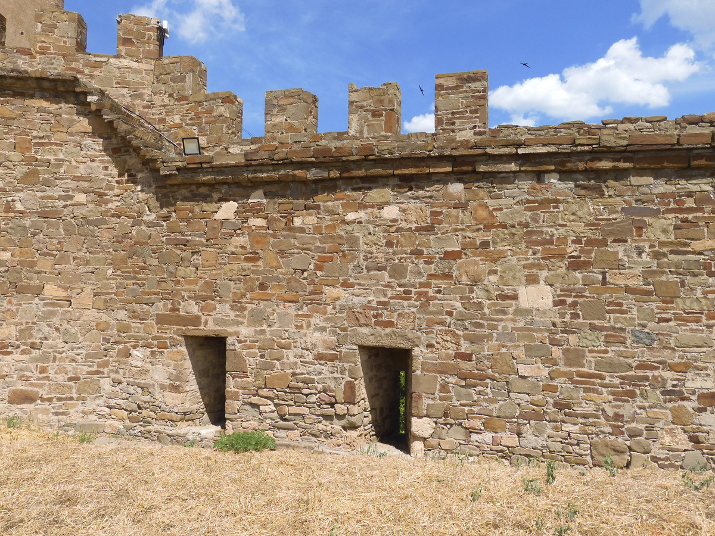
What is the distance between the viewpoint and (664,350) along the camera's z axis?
17.2 ft

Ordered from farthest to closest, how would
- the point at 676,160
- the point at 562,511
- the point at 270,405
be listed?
the point at 270,405 > the point at 676,160 > the point at 562,511

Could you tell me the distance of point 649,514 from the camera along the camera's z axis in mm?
4223

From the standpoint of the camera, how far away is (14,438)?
5980mm

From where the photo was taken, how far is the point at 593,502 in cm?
445

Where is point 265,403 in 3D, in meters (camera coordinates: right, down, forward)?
(-1.19, 1.75, 6.27)

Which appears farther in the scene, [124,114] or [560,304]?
[124,114]

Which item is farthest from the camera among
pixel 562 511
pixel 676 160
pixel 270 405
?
pixel 270 405

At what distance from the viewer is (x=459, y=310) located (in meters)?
5.73

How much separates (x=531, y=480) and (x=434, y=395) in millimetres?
1365

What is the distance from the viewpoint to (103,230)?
6.72 meters

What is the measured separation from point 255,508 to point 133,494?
1.20 meters

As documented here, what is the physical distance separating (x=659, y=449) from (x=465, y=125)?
4.18 metres

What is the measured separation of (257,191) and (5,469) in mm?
4056

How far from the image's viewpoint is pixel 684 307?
205 inches

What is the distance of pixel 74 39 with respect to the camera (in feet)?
23.2

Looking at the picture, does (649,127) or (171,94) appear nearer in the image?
(649,127)

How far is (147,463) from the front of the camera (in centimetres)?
549

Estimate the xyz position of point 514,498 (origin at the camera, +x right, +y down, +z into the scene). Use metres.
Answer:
(1.46, 2.15, 4.53)

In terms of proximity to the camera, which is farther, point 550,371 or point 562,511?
point 550,371

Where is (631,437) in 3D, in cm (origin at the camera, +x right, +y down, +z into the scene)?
(298, 184, 527)

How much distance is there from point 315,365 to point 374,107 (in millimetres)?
3339

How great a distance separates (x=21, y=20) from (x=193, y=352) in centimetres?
959
